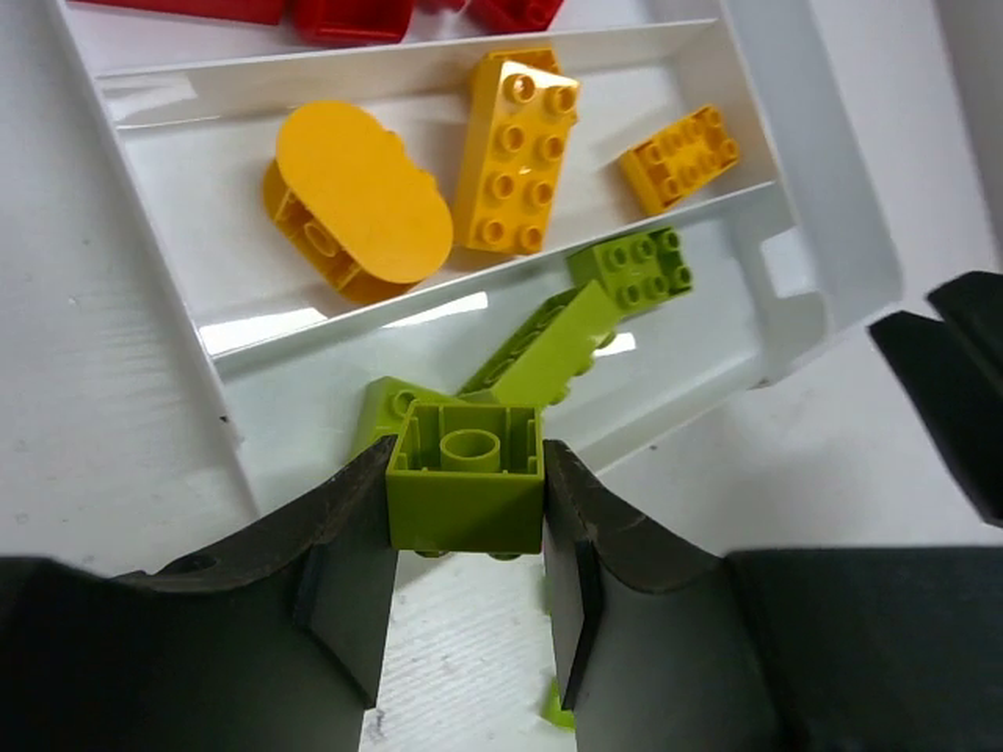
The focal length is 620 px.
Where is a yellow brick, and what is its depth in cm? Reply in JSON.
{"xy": [669, 165], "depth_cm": 27.3}
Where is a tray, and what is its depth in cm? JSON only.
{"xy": [789, 251], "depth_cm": 32.9}
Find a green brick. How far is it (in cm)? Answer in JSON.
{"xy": [464, 473], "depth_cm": 12.4}
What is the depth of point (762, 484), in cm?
31.2
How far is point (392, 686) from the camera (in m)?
0.208
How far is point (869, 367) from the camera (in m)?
0.374
